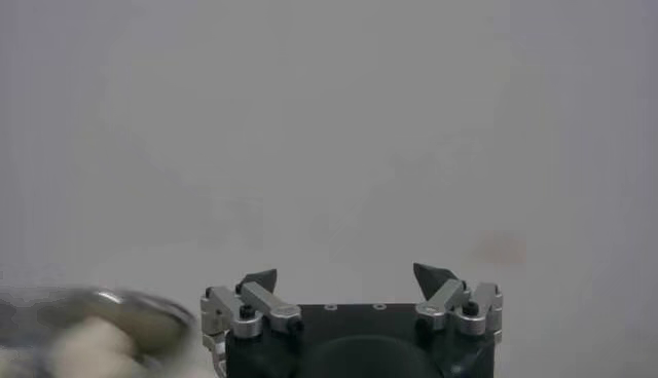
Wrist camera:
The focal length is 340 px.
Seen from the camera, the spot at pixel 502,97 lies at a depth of 59 centimeters.
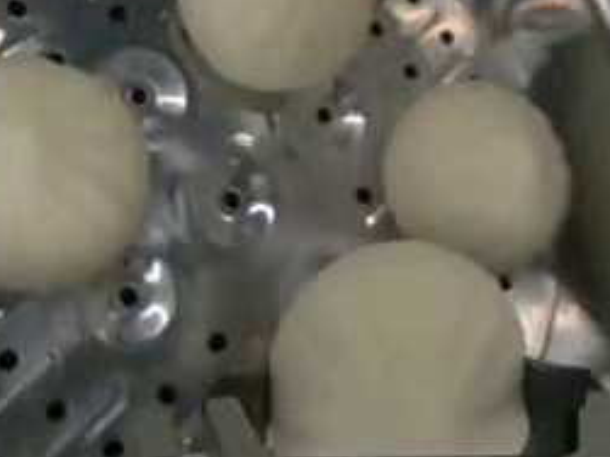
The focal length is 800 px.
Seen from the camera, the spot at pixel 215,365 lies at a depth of 29 centimeters.
